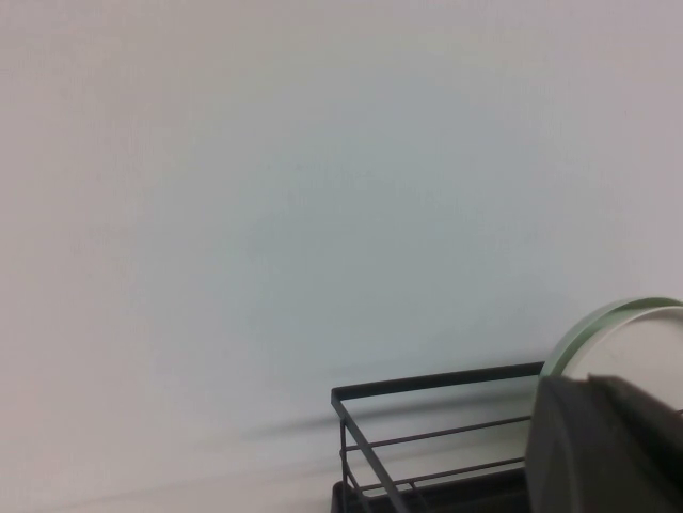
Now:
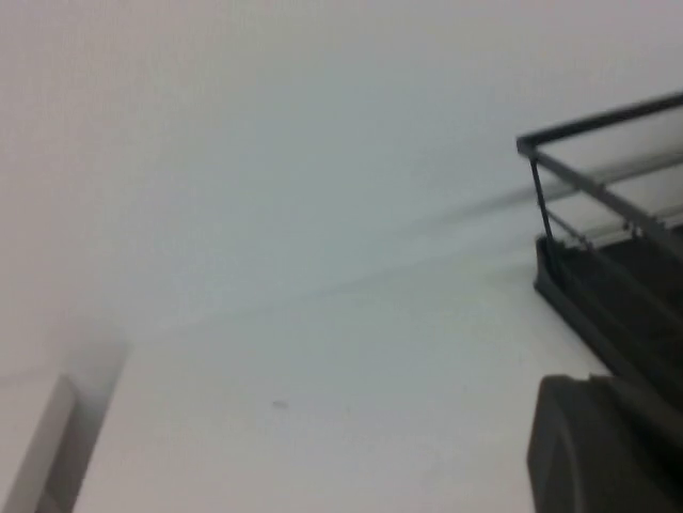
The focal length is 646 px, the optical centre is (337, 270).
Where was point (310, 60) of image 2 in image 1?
[151, 277]
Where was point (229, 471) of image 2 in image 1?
out of view
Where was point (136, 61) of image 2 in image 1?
out of view
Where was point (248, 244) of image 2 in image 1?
[37, 439]
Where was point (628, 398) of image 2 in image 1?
on the gripper
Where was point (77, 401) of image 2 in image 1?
out of view
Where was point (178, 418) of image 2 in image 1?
out of view
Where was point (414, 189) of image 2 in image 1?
[229, 409]
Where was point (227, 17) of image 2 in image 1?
[73, 223]
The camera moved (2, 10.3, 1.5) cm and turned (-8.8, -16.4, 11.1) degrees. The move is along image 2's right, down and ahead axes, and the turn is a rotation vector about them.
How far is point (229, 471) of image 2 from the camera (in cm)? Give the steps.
Match in image 1: out of view, so can't triangulate
Estimated depth ≈ 42.8 cm
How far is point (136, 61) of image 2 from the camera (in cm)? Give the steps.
Match in image 1: out of view, so can't triangulate
Estimated depth ≈ 49.5 cm
